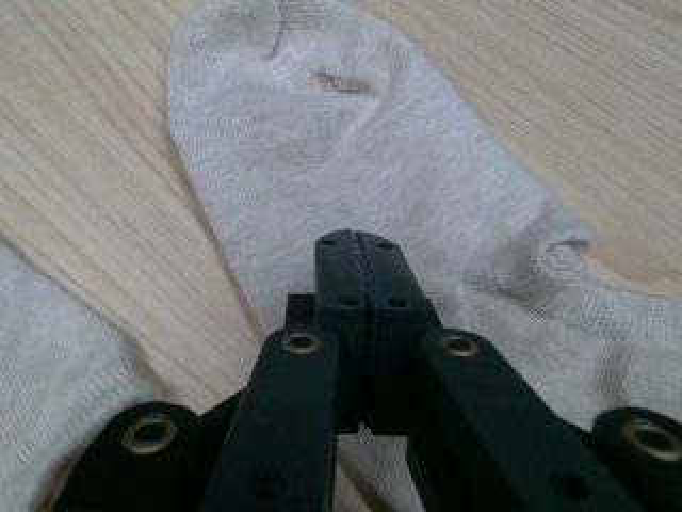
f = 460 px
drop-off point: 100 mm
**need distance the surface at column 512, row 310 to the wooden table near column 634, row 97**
about 9.9 cm

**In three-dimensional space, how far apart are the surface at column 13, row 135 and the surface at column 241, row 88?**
about 6.6 cm

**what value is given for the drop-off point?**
100 mm

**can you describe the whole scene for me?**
a black gripper with its jaws closed reaches in from the bottom of the view. under it is a pale ankle sock lying flat, with part of another pale knitted item at the left edge. they rest on a light surface with a wood grain pattern.

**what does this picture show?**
a black robot gripper held over pale socks lying on a light wood-grain surface.

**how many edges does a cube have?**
twelve edges

